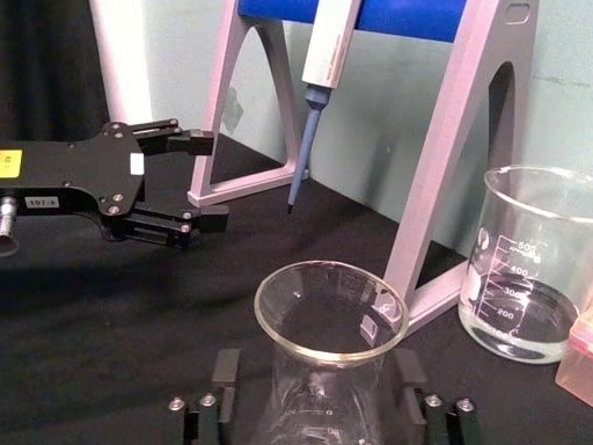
(1) Which of point (528, 398) and point (80, 230) is at the greater distance from the camera?
Solution: Point (80, 230) is more distant.
(2) Which of point (534, 93) and point (287, 79) is at the greater distance from the camera?
Solution: Point (287, 79) is more distant.
(3) Which of point (86, 234) and point (152, 147) is at the greater distance from the camera?
Solution: Point (86, 234) is more distant.
(4) Length of the straight line joining point (528, 398) and point (368, 268)? [centimeters]
Solution: Estimated: 17.1 centimeters.
(5) Could you estimate how far point (368, 268) is from the camera? [centimeters]
Solution: Close to 42.6 centimeters.
(6) Point (80, 230) to point (534, 93), how far? [centimeters]
Solution: Looks like 43.6 centimeters.
